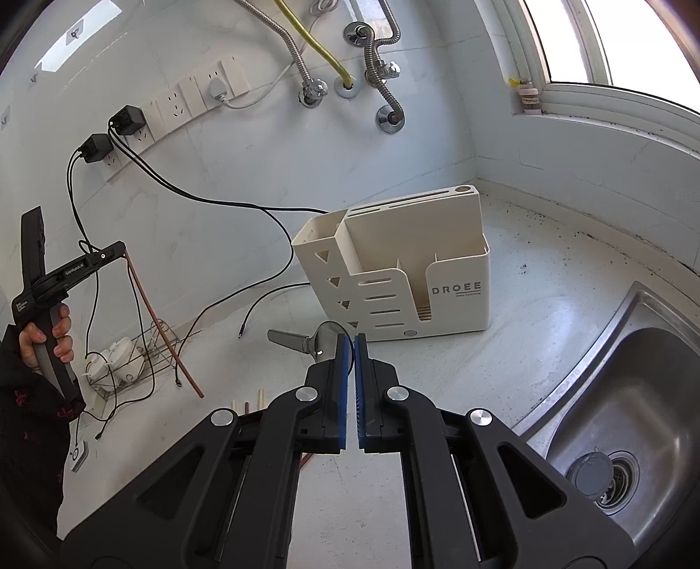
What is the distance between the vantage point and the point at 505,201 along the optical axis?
55.6 cm

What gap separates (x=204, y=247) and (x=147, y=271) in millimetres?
152

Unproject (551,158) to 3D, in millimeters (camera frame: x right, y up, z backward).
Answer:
(401, 233, -378)

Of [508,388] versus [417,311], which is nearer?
[508,388]

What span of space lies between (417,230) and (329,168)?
0.292 meters

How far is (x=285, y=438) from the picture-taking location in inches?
2.34

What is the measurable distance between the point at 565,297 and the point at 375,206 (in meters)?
0.299

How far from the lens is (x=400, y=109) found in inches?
16.46

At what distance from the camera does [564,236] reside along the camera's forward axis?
1.258ft

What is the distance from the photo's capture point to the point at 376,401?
0.078m

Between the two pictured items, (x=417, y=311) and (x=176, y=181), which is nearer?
(x=417, y=311)

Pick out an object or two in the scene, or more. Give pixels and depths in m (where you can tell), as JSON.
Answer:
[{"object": "steel sink", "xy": [630, 394]}, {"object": "drain", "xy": [623, 481]}, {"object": "white counter", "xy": [538, 306], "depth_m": 0.302}]

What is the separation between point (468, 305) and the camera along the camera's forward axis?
0.950ft

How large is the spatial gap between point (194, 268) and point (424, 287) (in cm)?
45.7

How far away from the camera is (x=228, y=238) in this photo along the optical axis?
1.654 ft

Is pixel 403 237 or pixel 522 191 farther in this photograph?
pixel 522 191

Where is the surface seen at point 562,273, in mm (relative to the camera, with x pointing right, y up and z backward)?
(337, 5, -324)

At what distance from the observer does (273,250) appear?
0.547 meters
